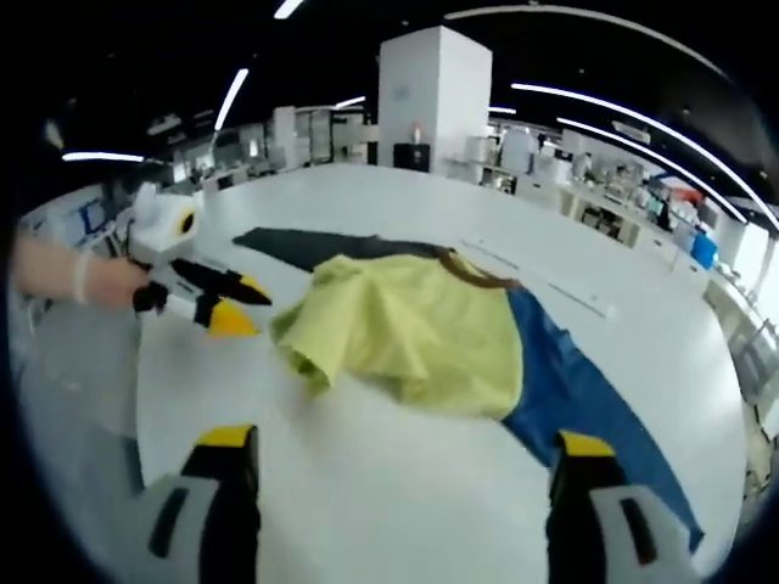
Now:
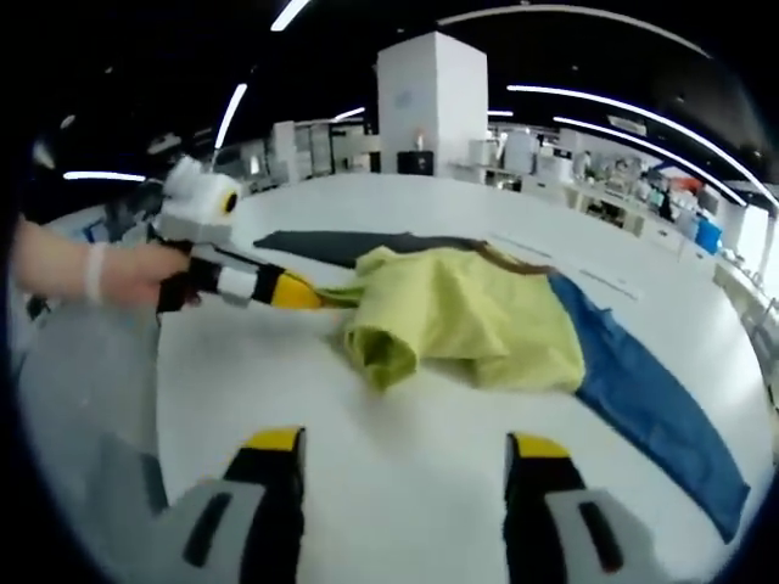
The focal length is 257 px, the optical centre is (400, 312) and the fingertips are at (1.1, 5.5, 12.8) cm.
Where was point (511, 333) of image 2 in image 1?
[436, 358]
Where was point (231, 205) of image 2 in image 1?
[189, 223]
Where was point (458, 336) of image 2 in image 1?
[384, 356]
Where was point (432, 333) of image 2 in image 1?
[362, 351]
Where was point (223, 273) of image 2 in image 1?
[169, 298]
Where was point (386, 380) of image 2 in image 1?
[316, 392]
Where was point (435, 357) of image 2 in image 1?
[364, 372]
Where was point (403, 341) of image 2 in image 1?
[316, 363]
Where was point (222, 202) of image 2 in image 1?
[178, 225]
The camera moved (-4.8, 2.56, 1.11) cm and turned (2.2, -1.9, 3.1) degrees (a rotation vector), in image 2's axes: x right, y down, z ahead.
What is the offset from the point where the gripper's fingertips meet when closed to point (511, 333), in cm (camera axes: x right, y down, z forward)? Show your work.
Match in image 1: (436, 358)
Lens distortion: too large to triangulate
Estimated depth ~ 19.6 cm
Right of the camera ~ 9.1 cm
Down from the camera ~ 1.8 cm
Offset = (right, down, depth) - fingertips = (9.1, 1.8, 19.6) - (1.1, 5.5, 12.8) = (8.0, -3.7, 6.8) cm
Between the fingers? no
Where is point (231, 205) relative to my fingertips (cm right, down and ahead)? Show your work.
Match in image 1: (189, 223)
Lens distortion: noticeable, but triangulation still works here
With the camera's turn undone = (189, 223) rotated by (-2.2, 1.9, -3.1) degrees = (201, 247)
Shift in y = 247 - 205 = 42 px
Pixels from centre = 247 - 312 = -65 px
Depth = (focal length * move down - pixels from centre * move ahead) / shift = (257 * 2.56 - (-65) * 1.11) / 42 = (657.92 - (-72.15)) / 42 = 730.07 / 42 = 17.4 cm
Right of the camera ~ -14.8 cm
Down from the camera ~ -9.4 cm
Offset = (right, down, depth) - fingertips = (-14.8, -9.4, 17.4) - (1.1, 5.5, 12.8) = (-15.9, -14.9, 4.6) cm
Between the fingers? no
